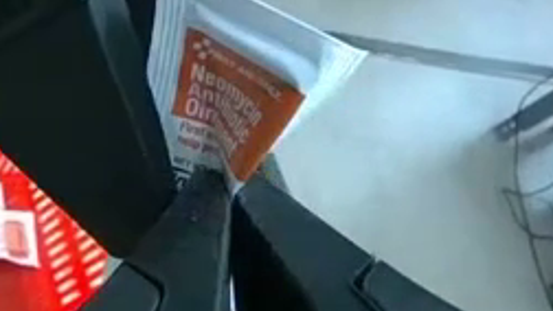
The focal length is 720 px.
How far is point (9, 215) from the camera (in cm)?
40.3
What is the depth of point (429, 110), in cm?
260.7
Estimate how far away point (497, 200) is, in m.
2.522
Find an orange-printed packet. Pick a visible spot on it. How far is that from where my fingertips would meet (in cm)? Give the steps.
Where the fingertips would meet: pixel (244, 210), depth ≈ 10.9 cm
Orange-printed packet: pixel (249, 68), depth ≈ 10.4 cm
Ahead = object depth - fingertip depth = 10.4 - 10.9 = -0.5 cm
Right of the fingertips ≈ 0.0 cm
Down from the fingertips ≈ -2.1 cm
Straight-line distance = sqrt(ahead^2 + right^2 + down^2) = sqrt((-0.5)^2 + 0.0^2 + (-2.1)^2) = 2.2 cm
